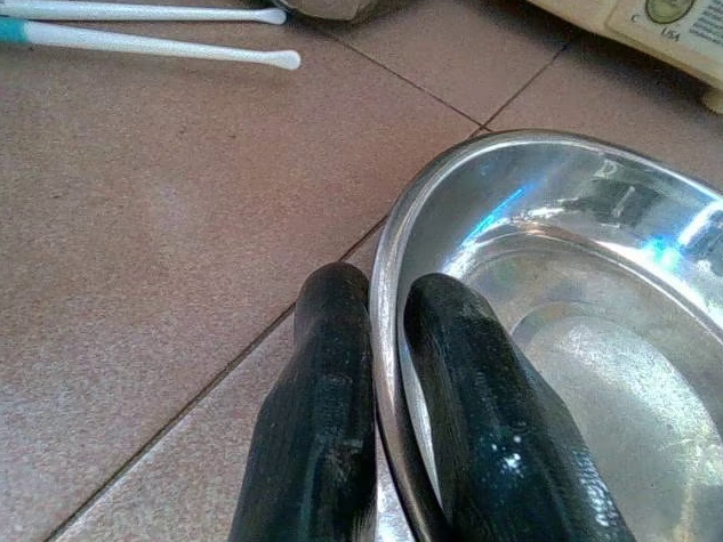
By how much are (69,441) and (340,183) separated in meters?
0.110

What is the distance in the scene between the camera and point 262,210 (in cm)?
15.0

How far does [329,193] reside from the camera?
161 millimetres

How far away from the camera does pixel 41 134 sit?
0.147 meters

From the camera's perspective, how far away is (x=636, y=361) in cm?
15.3

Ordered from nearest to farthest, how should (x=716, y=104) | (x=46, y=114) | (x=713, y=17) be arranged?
(x=46, y=114), (x=713, y=17), (x=716, y=104)

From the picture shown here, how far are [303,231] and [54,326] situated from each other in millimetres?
73

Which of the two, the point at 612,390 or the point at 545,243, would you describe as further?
the point at 545,243

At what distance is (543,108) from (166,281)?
0.192 meters

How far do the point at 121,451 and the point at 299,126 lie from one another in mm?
127

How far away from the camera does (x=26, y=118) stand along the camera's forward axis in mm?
150

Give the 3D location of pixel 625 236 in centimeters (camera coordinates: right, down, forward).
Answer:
(10.1, -1.3, 17.3)

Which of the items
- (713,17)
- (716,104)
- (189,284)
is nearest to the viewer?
(189,284)

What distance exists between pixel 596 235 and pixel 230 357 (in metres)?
0.141

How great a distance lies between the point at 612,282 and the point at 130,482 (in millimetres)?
166

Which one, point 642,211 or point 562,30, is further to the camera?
point 562,30

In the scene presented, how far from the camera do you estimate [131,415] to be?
4.17 inches

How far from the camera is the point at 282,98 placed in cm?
18.5

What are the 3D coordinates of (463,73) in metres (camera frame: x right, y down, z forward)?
(0.050, -0.099, 0.226)

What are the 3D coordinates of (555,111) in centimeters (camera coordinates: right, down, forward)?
(9.6, -7.9, 22.5)

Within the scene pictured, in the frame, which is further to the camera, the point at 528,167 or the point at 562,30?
the point at 562,30

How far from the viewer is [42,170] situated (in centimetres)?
13.9

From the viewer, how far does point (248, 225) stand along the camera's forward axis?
145 mm
